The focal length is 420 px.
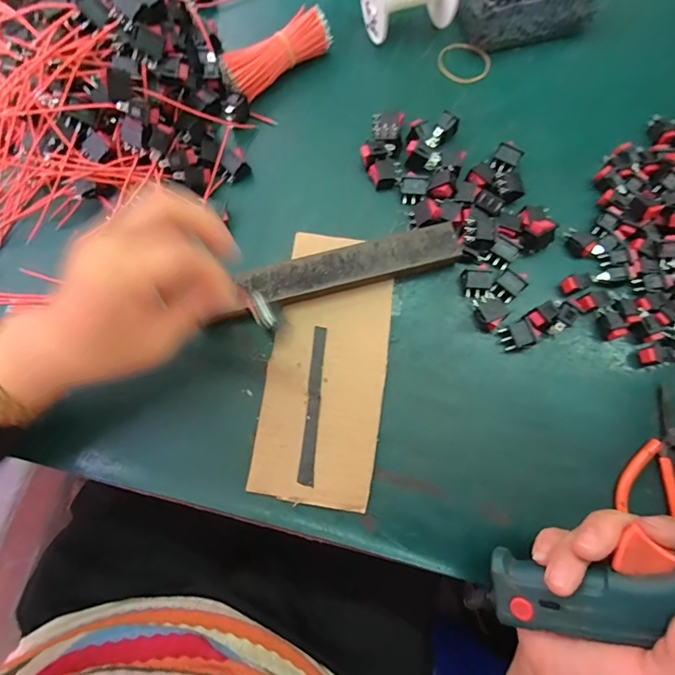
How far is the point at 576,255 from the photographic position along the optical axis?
33.2cm

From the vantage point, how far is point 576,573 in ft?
0.72

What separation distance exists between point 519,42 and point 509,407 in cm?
32.7

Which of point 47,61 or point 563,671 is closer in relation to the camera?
point 563,671

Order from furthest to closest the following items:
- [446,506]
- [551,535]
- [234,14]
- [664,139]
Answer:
[234,14] > [664,139] > [446,506] > [551,535]

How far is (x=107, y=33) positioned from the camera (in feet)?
0.99

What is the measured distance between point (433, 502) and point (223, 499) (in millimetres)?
143

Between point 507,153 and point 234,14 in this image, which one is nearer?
point 507,153

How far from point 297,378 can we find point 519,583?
7.26 inches

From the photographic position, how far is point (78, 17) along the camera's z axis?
0.987ft

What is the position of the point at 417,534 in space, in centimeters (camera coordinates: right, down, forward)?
(5.3, 13.1, 28.0)

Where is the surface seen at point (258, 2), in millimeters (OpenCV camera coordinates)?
(-76, -324, 408)

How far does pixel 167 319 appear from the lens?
23.0 cm

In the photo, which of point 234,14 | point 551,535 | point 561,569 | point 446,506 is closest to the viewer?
point 561,569

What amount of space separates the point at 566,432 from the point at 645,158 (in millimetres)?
235

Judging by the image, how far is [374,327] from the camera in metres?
0.32

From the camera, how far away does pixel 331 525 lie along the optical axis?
0.28 metres

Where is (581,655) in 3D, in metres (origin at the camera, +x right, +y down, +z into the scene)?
(0.127, 0.165, 0.219)

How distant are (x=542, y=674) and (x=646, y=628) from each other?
6.9cm

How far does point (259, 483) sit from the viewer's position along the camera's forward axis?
289mm

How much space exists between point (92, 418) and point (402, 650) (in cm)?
35.9

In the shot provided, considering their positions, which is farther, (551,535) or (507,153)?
(507,153)

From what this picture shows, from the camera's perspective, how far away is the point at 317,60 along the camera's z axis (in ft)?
1.25
